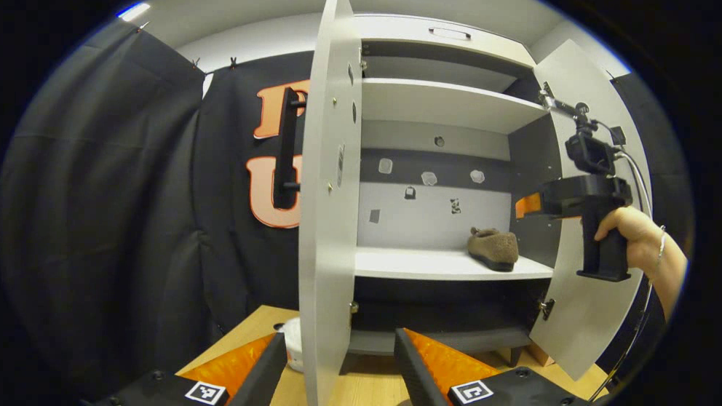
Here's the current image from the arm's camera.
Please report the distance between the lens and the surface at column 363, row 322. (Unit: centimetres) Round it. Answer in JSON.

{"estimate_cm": 51}

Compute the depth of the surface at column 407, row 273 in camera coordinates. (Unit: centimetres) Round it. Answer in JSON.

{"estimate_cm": 41}

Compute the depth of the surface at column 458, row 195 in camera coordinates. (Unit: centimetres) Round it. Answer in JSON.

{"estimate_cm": 66}

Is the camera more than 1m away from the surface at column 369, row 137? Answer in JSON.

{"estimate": false}

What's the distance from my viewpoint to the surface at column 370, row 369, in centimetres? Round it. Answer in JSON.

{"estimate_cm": 45}

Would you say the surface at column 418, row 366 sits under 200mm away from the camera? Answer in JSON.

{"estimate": true}

